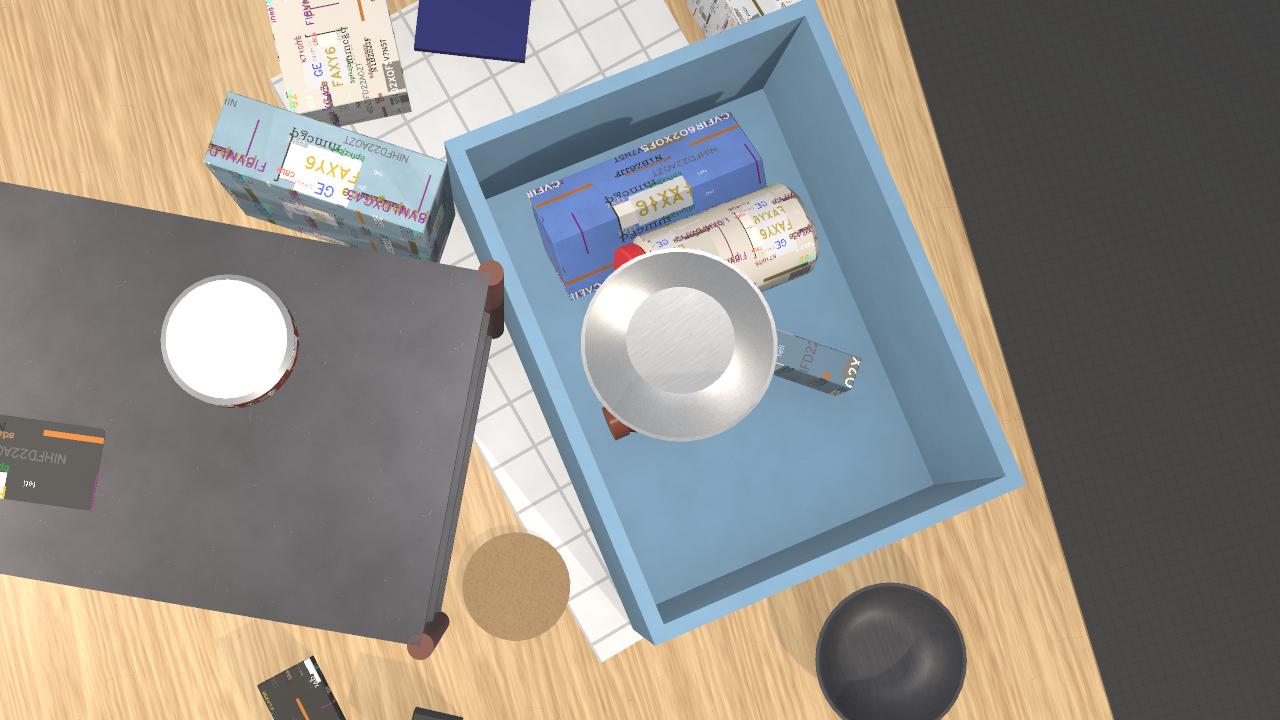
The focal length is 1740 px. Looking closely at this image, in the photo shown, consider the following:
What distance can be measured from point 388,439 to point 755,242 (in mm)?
373

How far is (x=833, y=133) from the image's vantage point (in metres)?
1.365

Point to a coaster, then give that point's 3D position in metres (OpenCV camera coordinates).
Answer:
(516, 586), at (-0.104, 0.191, 1.465)

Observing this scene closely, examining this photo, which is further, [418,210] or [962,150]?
[962,150]

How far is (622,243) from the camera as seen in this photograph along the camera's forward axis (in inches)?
56.20

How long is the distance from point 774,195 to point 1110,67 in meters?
1.106

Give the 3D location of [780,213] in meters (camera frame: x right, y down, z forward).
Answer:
(0.112, -0.117, 1.389)

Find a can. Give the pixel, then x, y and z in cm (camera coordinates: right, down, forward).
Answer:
[229,341], at (-26.4, -1.2, 111.7)

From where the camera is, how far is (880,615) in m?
1.486

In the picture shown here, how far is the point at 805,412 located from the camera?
1500 millimetres

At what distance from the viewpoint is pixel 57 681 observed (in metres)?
1.433

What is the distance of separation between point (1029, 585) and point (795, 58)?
50.0 centimetres

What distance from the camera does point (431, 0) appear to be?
1503 mm

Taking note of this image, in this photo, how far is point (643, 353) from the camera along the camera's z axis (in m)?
1.364

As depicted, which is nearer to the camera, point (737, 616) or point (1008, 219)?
point (737, 616)

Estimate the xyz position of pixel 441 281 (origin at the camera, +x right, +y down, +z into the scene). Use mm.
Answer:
(-133, -53, 1167)

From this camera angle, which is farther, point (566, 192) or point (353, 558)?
point (566, 192)

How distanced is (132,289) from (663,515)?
1.701ft

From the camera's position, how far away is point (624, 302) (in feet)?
4.434
